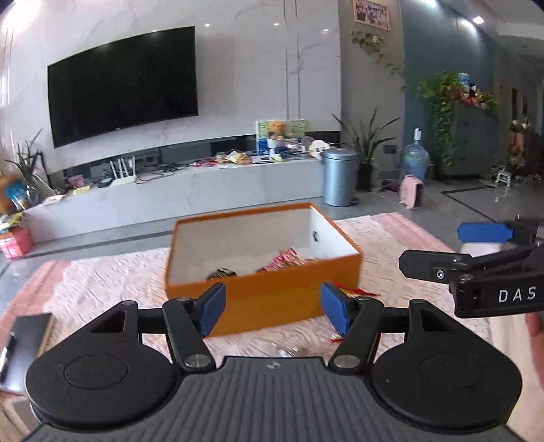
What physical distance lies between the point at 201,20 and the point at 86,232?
70.77 inches

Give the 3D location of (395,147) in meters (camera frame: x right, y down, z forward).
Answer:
(1.239, -0.814, 2.281)

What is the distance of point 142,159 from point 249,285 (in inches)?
69.75

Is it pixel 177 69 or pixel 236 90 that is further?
pixel 236 90

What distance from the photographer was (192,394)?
49mm

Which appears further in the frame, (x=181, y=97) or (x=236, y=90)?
(x=236, y=90)

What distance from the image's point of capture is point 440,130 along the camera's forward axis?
2140 millimetres

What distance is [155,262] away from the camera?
54.9 cm

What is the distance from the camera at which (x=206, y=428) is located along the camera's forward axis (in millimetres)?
40

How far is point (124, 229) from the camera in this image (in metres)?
1.595

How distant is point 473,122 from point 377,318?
3216mm

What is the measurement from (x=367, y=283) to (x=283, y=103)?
1724 mm

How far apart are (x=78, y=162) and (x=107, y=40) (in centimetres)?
99.1

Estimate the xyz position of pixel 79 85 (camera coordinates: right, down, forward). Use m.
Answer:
(-1.387, -1.014, 1.191)

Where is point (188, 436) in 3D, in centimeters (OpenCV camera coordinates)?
(-1.8, 4.3, 3.7)

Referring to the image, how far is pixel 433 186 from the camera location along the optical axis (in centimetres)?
224.3

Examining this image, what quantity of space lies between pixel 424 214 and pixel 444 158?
1125 millimetres

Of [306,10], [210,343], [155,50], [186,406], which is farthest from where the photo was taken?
[306,10]

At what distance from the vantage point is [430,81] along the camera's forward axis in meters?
1.926

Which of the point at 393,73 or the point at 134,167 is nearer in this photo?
the point at 134,167

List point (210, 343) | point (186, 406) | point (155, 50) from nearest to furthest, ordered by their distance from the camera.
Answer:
point (186, 406), point (210, 343), point (155, 50)

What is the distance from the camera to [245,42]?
4.963 feet

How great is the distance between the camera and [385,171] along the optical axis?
2.362 m
